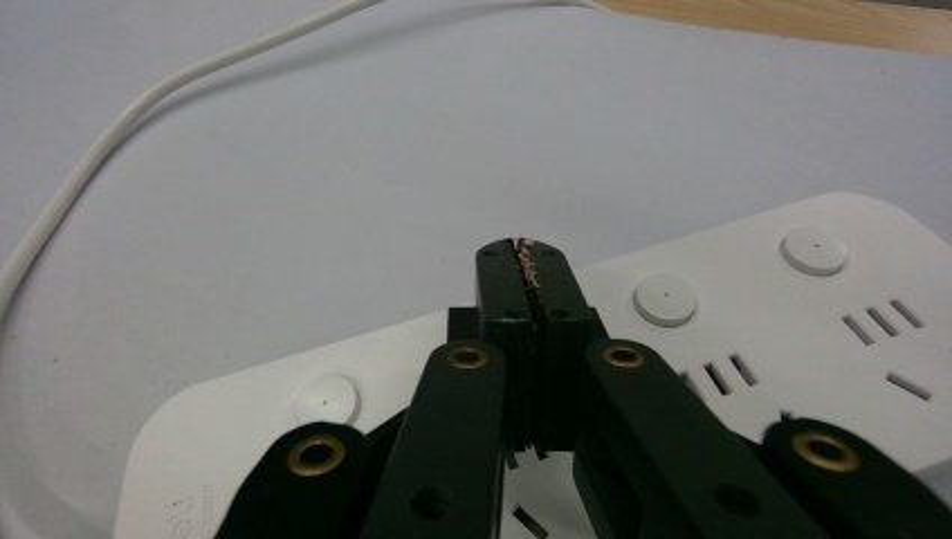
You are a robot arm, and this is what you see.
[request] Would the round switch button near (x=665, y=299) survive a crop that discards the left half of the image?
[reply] Yes.
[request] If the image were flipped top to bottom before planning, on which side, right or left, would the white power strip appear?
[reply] Right.
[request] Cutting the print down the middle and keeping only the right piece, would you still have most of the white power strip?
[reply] Yes.
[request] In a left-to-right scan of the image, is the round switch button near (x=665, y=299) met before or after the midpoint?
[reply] After.
